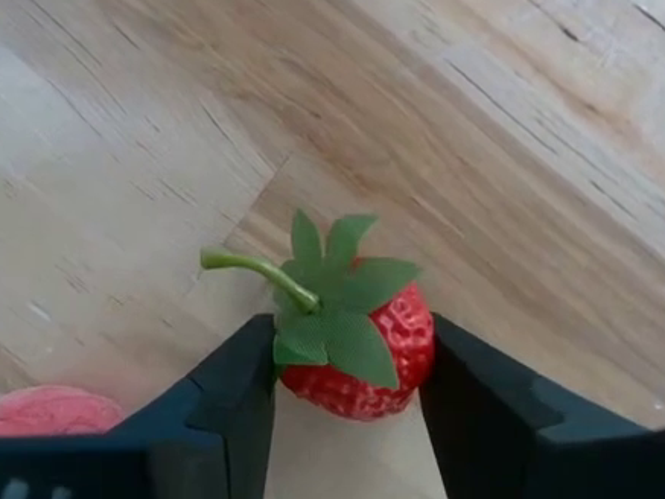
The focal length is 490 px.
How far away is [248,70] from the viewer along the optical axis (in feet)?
0.356

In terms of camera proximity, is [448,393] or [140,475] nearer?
[140,475]

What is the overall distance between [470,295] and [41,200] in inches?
3.94

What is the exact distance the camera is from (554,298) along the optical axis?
0.112 meters

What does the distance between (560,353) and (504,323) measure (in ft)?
0.047

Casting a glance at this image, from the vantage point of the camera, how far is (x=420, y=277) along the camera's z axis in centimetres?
11.2

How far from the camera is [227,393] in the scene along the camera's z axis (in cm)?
6.9

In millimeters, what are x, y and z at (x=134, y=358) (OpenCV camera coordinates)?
(-46, 25, 112)

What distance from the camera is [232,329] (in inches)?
4.41

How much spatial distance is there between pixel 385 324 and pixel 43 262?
80 mm

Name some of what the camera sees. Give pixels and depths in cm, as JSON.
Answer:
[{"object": "red strawberry", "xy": [359, 341], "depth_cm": 8.7}]

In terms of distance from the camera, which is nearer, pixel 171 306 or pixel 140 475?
pixel 140 475

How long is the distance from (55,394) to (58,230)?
1.45 inches

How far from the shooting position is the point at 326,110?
0.109 m

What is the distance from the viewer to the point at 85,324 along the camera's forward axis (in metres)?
0.111

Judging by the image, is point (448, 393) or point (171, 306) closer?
point (448, 393)

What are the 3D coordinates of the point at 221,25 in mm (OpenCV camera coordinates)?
(-25, -50, 108)

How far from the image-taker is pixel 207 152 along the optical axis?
10.9cm
